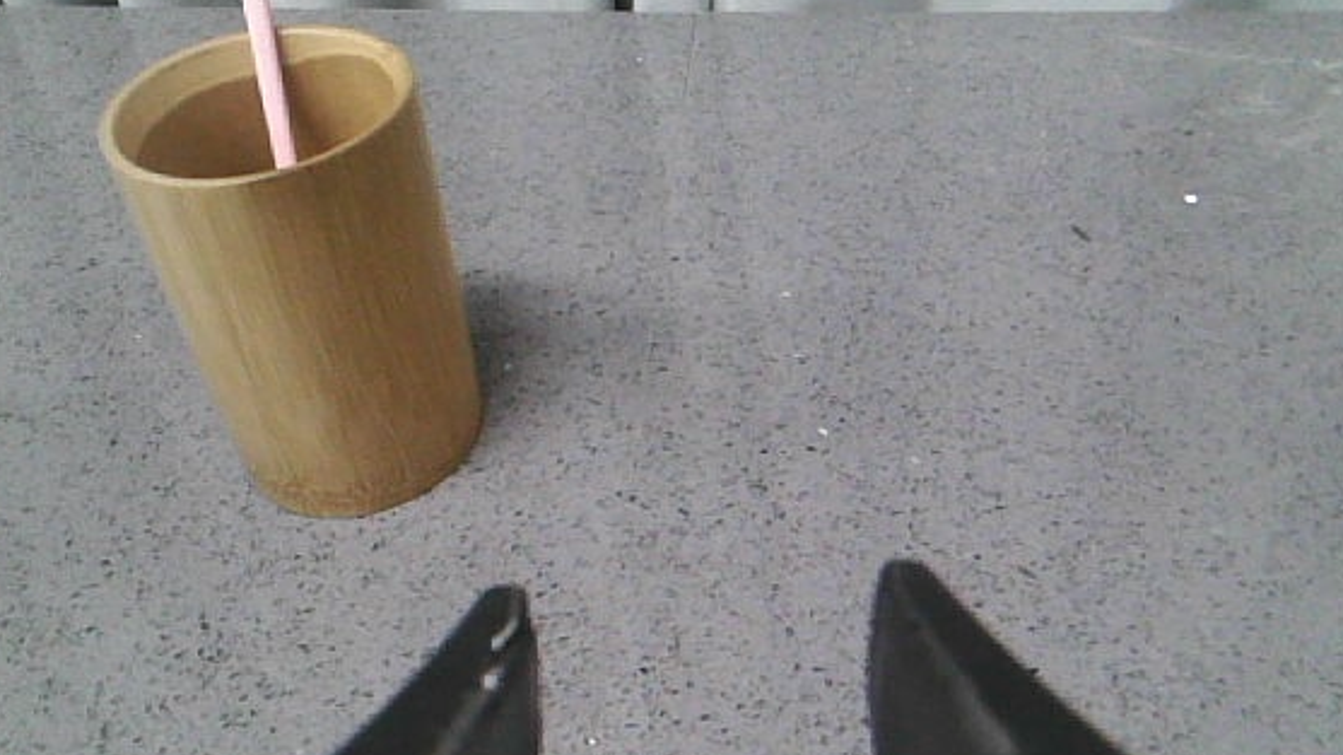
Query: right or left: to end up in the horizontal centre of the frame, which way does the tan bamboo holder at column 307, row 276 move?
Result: Right
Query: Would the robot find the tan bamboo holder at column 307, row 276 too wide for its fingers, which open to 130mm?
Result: No
